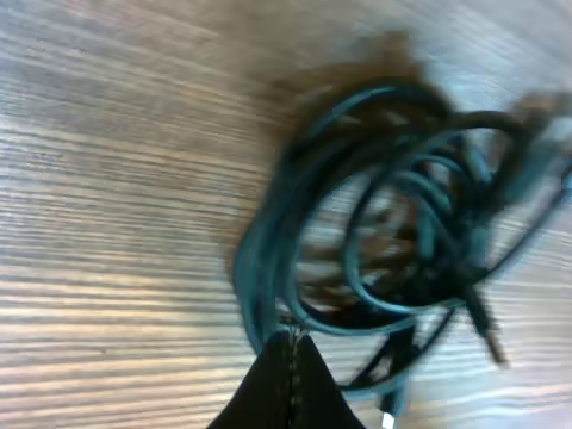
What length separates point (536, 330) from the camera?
25.8cm

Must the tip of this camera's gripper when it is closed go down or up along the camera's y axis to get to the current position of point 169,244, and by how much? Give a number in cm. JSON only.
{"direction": "up", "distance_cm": 2.4}

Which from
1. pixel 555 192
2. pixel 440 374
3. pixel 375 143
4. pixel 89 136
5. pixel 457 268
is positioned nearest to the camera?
pixel 89 136

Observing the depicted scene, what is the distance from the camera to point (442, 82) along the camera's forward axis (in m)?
0.129

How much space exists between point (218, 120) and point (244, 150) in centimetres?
1.2

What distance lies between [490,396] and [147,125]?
31.5 centimetres

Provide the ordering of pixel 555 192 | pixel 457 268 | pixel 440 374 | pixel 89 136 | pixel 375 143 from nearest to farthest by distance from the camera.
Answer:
1. pixel 89 136
2. pixel 375 143
3. pixel 457 268
4. pixel 555 192
5. pixel 440 374

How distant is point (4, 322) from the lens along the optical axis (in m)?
0.123

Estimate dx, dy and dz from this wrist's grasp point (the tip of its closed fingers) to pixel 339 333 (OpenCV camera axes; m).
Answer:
(0.020, 0.013, 0.056)

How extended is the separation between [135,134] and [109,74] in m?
0.016

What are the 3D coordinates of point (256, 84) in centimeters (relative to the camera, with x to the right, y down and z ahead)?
(-0.8, -3.7, 10.9)

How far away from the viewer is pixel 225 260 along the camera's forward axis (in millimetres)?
139

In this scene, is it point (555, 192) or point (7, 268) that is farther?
point (555, 192)

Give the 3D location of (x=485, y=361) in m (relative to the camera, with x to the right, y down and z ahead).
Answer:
(0.135, 0.100, 0.256)

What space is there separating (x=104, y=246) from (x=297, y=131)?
0.228 feet

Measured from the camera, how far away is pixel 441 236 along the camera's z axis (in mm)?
149

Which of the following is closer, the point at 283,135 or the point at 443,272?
the point at 283,135

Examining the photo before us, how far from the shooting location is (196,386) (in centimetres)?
17.0

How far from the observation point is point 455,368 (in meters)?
0.247

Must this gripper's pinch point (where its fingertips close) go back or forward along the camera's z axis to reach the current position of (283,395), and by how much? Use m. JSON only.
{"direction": "back", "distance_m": 0.029}

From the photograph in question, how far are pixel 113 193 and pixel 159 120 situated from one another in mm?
25

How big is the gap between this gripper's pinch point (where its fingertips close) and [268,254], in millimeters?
44

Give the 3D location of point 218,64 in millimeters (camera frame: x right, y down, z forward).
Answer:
(-18, -40, 104)

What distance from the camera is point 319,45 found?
11.0 cm

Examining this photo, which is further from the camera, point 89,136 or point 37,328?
point 37,328

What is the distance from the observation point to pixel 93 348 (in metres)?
0.140
